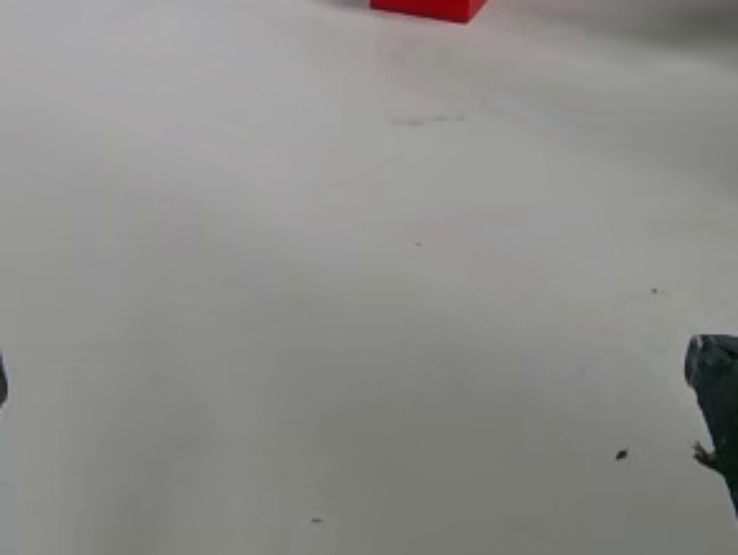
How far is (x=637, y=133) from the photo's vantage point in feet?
0.77

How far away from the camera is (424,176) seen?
0.729 ft

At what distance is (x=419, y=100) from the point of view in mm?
248

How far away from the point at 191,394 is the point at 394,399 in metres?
0.03

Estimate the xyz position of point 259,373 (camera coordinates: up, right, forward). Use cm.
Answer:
(-1.7, -1.9, 17.2)

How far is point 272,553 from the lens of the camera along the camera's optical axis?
0.14 m

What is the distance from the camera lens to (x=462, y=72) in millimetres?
259

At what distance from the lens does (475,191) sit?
0.22 metres

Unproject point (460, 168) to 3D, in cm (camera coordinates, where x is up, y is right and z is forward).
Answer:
(2.4, 1.9, 22.4)

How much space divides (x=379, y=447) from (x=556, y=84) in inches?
5.02

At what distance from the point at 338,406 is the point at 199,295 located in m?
0.04

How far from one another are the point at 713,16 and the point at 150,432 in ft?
0.65

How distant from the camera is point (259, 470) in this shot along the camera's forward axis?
155mm

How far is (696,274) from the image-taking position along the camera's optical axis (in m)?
0.19

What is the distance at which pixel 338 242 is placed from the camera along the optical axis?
0.664ft

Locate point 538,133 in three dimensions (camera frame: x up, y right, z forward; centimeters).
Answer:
(3.3, 3.8, 23.6)

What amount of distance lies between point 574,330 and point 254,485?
0.07 metres

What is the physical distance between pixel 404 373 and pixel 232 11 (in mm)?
156
